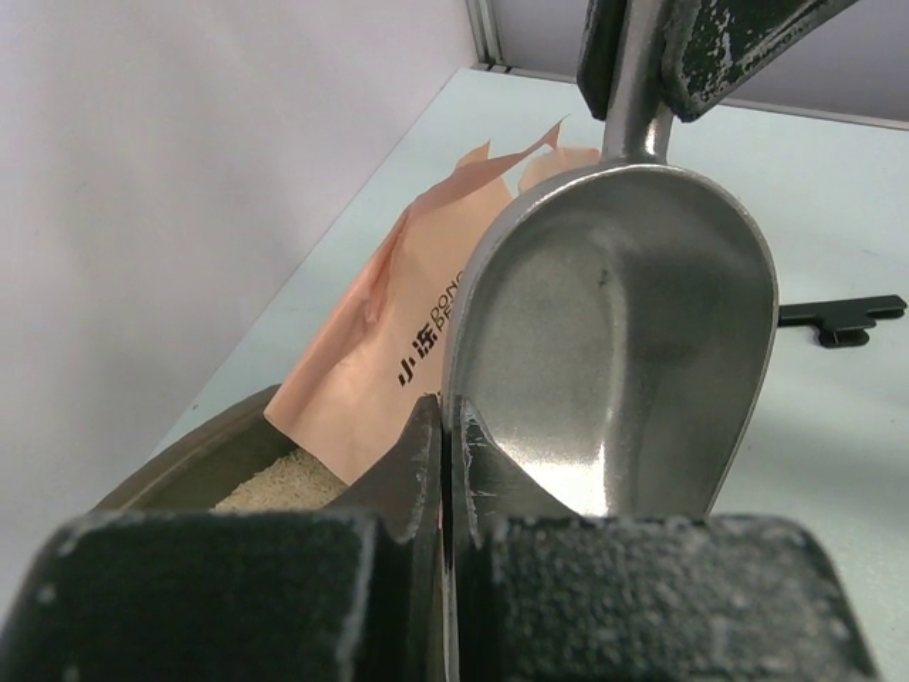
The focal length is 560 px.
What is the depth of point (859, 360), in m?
0.443
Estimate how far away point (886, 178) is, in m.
0.524
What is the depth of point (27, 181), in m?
0.389
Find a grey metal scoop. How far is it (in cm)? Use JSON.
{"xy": [614, 316], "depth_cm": 16.7}
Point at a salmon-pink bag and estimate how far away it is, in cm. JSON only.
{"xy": [343, 405], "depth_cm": 23.7}
